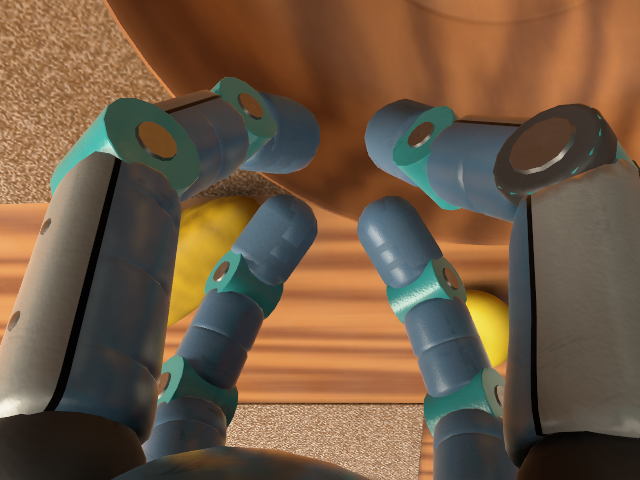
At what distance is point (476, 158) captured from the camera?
0.080m

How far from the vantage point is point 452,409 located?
11.1 centimetres

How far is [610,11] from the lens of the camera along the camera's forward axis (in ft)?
0.906

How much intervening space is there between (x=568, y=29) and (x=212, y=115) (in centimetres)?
26.1

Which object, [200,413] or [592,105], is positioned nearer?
[200,413]

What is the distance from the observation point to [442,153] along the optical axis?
8.7 centimetres

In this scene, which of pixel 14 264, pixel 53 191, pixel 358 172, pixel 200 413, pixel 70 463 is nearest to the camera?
pixel 70 463

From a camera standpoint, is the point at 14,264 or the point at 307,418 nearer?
the point at 14,264

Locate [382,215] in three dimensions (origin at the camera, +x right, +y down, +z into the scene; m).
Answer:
(0.014, -0.006, 0.125)

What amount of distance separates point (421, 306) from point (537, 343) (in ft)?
0.222

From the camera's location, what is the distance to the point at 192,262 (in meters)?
0.345

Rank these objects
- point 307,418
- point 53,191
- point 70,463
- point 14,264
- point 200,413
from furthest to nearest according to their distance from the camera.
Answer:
point 307,418 → point 14,264 → point 200,413 → point 53,191 → point 70,463

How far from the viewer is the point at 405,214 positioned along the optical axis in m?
0.125

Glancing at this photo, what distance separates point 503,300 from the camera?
0.450 metres

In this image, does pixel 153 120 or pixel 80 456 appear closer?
pixel 80 456

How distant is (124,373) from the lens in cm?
5.1

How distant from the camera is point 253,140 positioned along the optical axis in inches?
3.75

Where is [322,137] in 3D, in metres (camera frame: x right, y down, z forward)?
(0.001, -0.052, 0.276)

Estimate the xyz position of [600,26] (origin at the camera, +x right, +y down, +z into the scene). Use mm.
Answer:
(145, -110, 280)

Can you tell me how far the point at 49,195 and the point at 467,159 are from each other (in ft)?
1.246

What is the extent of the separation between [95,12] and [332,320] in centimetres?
29.8

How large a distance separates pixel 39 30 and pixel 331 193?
195 millimetres

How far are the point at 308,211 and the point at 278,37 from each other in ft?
0.555
